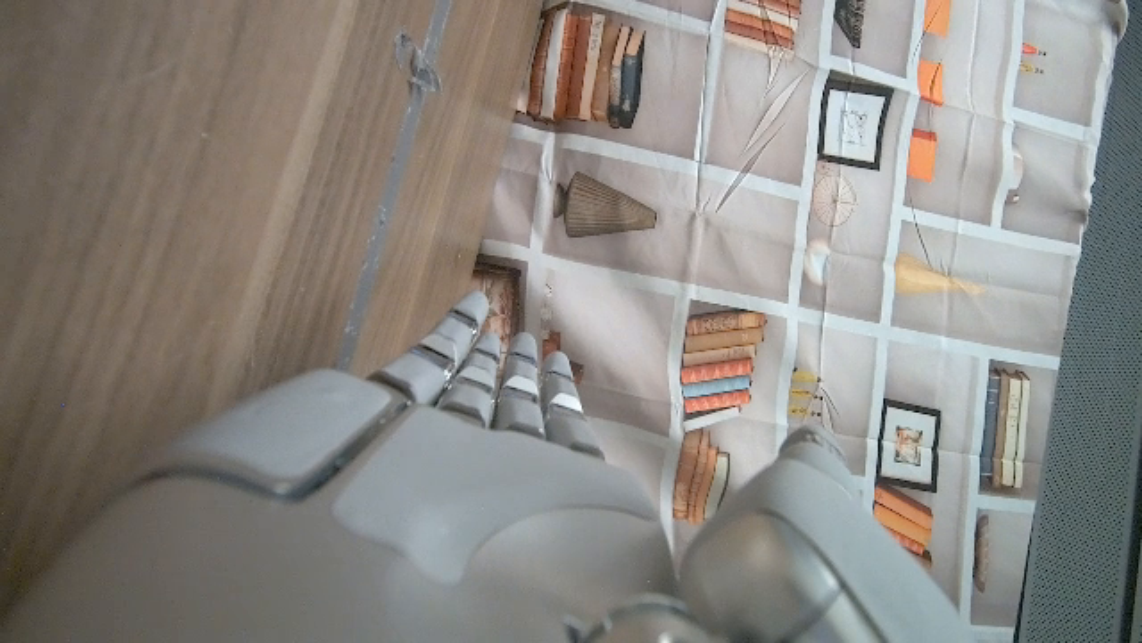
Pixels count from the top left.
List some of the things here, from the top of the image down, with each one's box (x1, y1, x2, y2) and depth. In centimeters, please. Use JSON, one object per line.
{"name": "bookshelf print fabric curtain", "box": [482, 0, 1121, 636], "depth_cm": 56.2}
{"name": "gray tape strip", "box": [335, 0, 451, 370], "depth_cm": 23.2}

